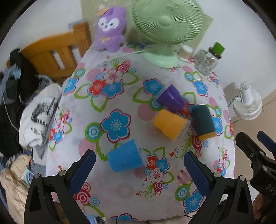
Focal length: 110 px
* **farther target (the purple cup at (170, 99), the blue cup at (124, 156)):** The purple cup.
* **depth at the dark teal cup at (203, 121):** 10.9 inches.
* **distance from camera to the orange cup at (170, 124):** 9.8 inches.
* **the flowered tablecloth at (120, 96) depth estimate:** 12.7 inches.
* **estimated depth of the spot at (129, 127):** 11.5 inches.
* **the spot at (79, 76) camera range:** 13.1 inches.
